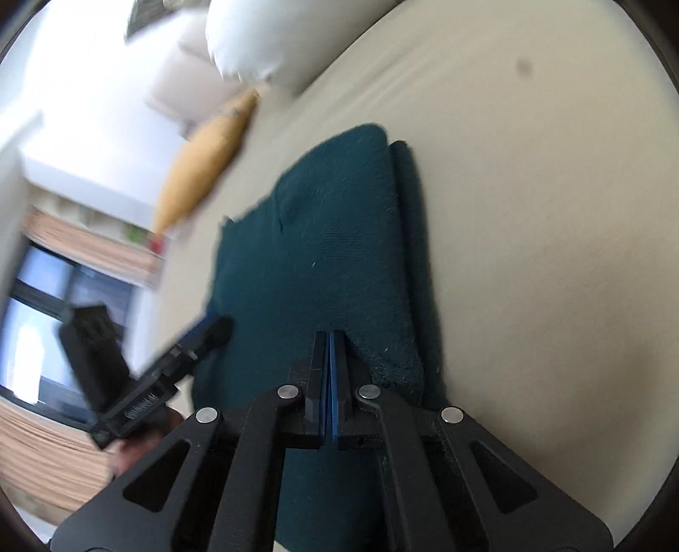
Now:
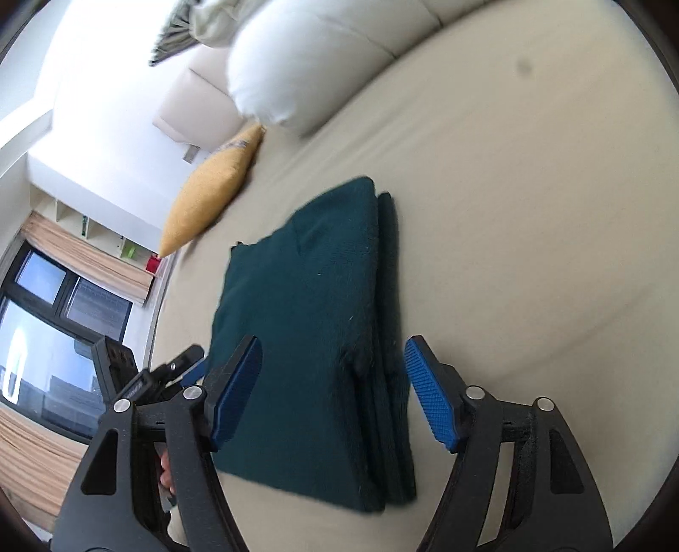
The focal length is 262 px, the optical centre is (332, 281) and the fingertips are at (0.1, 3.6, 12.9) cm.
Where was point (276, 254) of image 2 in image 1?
[262, 229]
